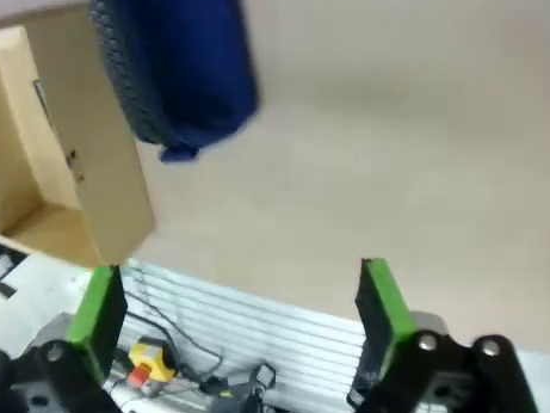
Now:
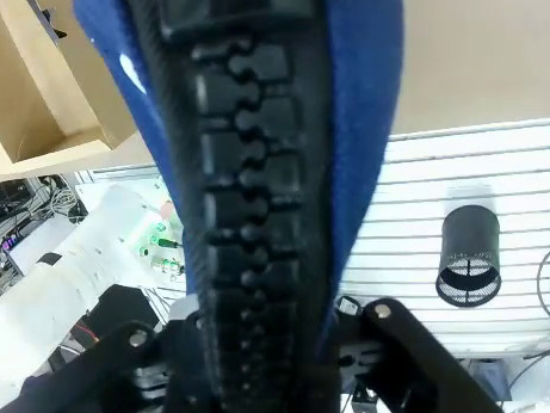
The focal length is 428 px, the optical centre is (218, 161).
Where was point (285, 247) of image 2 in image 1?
moved
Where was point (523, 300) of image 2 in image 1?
hidden
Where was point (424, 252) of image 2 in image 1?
[321, 346]
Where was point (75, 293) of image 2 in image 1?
[5, 322]
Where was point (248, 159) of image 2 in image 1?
out of view
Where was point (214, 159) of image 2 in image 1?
out of view
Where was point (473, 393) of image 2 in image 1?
on the gripper
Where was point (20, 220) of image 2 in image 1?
out of view
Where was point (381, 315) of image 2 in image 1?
on the gripper
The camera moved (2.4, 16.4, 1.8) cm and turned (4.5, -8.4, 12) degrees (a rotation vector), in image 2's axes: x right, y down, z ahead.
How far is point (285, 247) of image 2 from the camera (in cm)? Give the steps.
Match in image 1: it moved, so can't triangulate
Depth by eye ≈ 6.6 cm
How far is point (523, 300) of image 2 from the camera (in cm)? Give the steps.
Match in image 1: hidden, so can't triangulate
Depth by eye ≈ 50.0 cm
